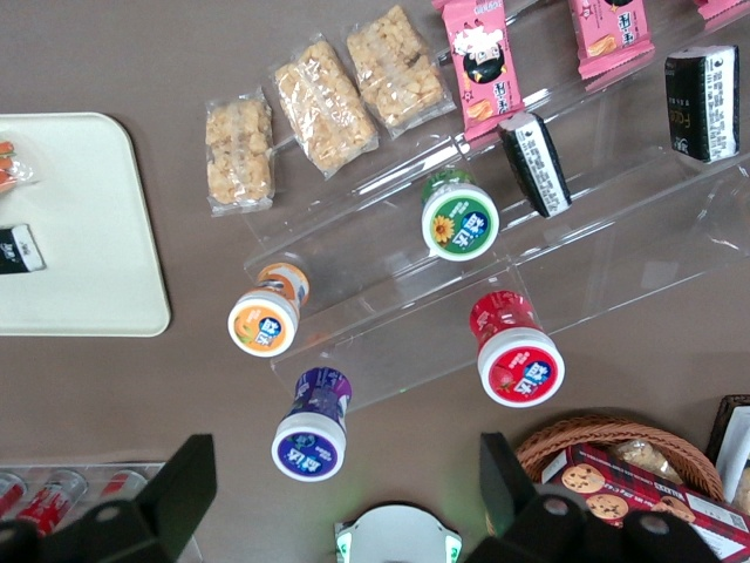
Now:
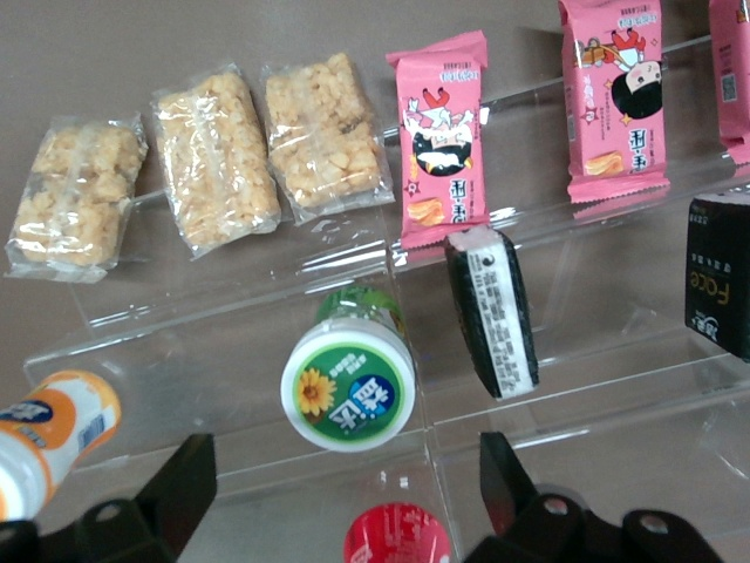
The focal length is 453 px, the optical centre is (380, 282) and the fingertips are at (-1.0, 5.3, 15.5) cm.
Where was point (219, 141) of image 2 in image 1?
[326, 93]
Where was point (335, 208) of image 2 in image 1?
[416, 122]
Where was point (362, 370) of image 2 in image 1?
[467, 210]
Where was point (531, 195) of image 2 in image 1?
[553, 79]
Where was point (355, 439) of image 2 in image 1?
[469, 251]
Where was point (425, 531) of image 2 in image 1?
[516, 300]
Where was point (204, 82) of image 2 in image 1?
[305, 52]
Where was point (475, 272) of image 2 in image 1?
[521, 142]
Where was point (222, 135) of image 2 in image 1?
[327, 88]
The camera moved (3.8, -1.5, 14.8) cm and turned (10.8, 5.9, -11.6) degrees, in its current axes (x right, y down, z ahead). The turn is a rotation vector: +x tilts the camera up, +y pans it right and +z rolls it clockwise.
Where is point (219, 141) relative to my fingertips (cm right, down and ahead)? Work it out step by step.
Match in image 1: (326, 93)
Lens distortion: small
With the camera's turn undone = (326, 93) rotated by (-10.8, -5.9, 11.6) degrees = (312, 174)
Parallax in x = 312 − 219 = 93 px
Pixels from centre = 312 − 380 = -68 px
Depth = (focal length × move right − pixels from centre × move ahead) ÷ parallax = (453 × 3.8 − (-68) × 14.8) ÷ 93 = (1721.4 − (-1006.4)) ÷ 93 = 2727.8 ÷ 93 = 29.3 cm
Right of the camera = (x − centre x) × depth ÷ focal length = (219 − 380) × 29.3 ÷ 453 = -10.4 cm
Down from the camera = (y − centre y) × depth ÷ focal length = (141 − 282) × 29.3 ÷ 453 = -9.1 cm
Offset = (right, down, depth) − fingertips = (-10.4, -9.1, 29.3) − (-1.0, 5.3, 15.5) = (-9.4, -14.4, 13.8) cm
Would the fingertips close on that exact spot? no
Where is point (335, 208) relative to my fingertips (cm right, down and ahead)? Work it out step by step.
Match in image 1: (416, 122)
Lens distortion: small
With the camera's turn undone = (416, 122) rotated by (-10.8, -5.9, 11.6) degrees = (390, 218)
Parallax in x = 390 − 335 = 55 px
Pixels from centre = 390 − 380 = 10 px
Depth = (focal length × move right − pixels from centre × move ahead) ÷ parallax = (453 × 3.8 − 10 × 14.8) ÷ 55 = (1721.4 − 148) ÷ 55 = 1573.4 ÷ 55 = 28.6 cm
Right of the camera = (x − centre x) × depth ÷ focal length = (335 − 380) × 28.6 ÷ 453 = -2.8 cm
Down from the camera = (y − centre y) × depth ÷ focal length = (208 − 282) × 28.6 ÷ 453 = -4.7 cm
Offset = (right, down, depth) − fingertips = (-2.8, -4.7, 28.6) − (-1.0, 5.3, 15.5) = (-1.8, -10.0, 13.1) cm
Would the fingertips close on that exact spot? no
